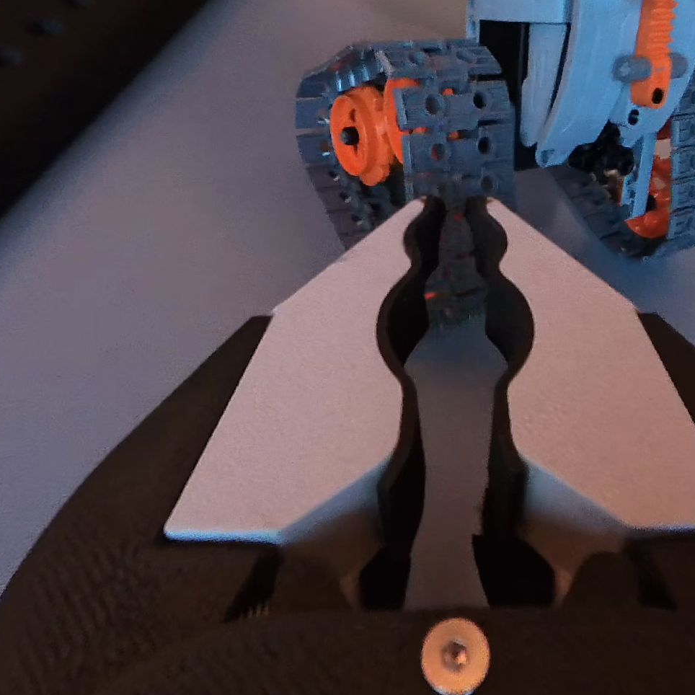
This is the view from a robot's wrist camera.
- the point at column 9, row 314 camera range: 19 cm
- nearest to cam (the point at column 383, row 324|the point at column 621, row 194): The point at column 383, row 324
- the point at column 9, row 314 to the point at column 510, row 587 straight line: 16 cm
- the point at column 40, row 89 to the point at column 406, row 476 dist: 20 cm
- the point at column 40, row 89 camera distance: 21 cm
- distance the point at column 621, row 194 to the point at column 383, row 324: 15 cm
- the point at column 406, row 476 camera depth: 8 cm
